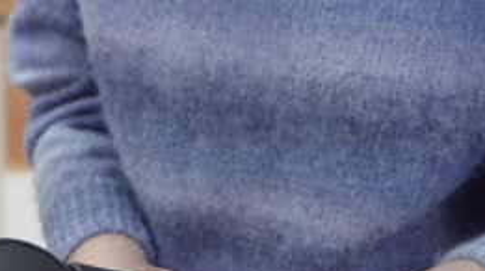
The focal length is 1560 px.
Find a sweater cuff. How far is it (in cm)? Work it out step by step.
Pixel: (90, 214)
Edges: (39, 208), (144, 221)
Apparent span = sqrt((144 - 39)^2 + (221 - 208)^2) = 106 px
Physical span ≈ 7.5 cm
Depth = focal length * physical span / apparent span = 1560 * 7.5 / 106 = 110.4 cm
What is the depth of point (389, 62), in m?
1.00
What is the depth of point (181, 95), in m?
1.08
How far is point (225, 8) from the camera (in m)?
1.05
